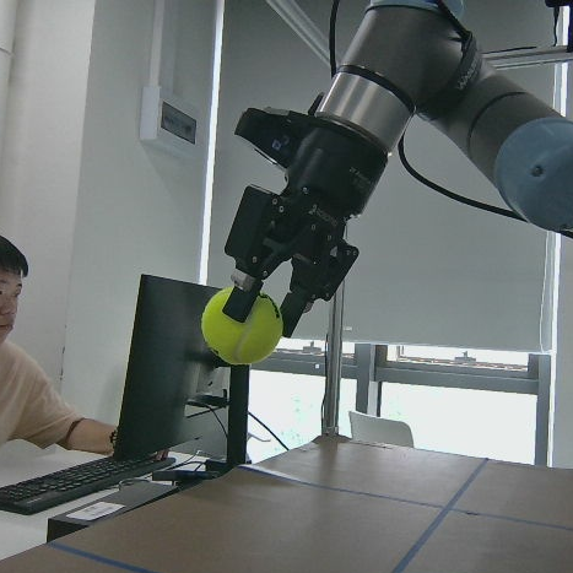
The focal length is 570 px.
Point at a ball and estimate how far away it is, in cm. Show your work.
Position in the image: (239, 342)
Opposite edges: (201, 325), (281, 325)
Span in pixels = 281 - 201 = 80 px
Actual span ~ 6.7 cm
Distance from the camera = focal length * actual span / span in pixels = 570 * 6.7 / 80 = 47.7 cm
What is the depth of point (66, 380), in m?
2.122
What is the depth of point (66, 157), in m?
2.165
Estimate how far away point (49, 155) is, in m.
2.184
